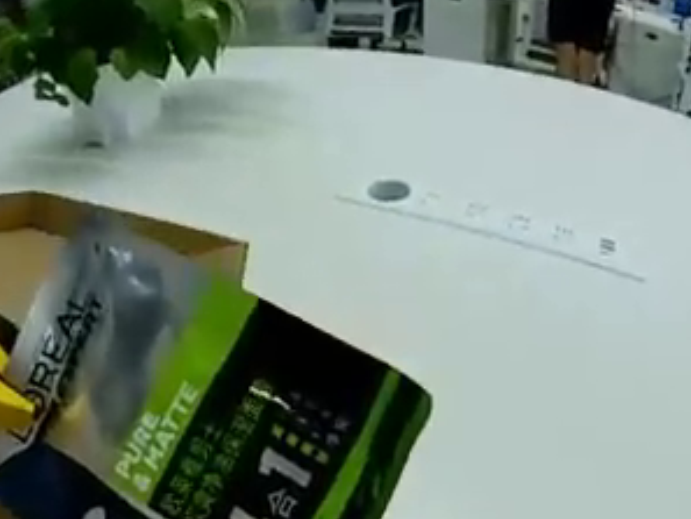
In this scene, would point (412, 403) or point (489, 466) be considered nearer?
point (412, 403)

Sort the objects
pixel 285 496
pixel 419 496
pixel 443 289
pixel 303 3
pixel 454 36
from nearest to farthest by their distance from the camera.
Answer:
1. pixel 285 496
2. pixel 419 496
3. pixel 443 289
4. pixel 454 36
5. pixel 303 3

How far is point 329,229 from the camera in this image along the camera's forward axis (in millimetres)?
427

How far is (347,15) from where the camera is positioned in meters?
3.060

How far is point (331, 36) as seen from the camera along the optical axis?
10.476 feet

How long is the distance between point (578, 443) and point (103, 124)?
705 mm

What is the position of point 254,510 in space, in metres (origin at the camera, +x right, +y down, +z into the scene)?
(-0.028, 0.074, 0.131)

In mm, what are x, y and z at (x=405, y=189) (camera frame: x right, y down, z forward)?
(59, -70, 479)

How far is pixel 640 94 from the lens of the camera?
2.357 m

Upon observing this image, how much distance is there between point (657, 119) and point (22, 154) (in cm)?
109.7

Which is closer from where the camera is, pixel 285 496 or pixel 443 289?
pixel 285 496

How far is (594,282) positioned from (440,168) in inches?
8.60

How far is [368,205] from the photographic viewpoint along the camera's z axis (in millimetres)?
458

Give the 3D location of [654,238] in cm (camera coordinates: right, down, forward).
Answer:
(29.6, -3.2, 40.6)

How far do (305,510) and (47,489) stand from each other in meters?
0.092

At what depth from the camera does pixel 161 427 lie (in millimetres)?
139

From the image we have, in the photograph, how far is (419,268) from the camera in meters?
0.377

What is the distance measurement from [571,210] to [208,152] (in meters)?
0.425

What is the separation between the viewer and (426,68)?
868mm

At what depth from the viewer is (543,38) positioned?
254.9cm

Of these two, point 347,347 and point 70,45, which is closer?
point 347,347

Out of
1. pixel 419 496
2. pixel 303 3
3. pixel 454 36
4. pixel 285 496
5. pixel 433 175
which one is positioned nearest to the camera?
pixel 285 496

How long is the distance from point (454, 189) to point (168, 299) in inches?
14.65
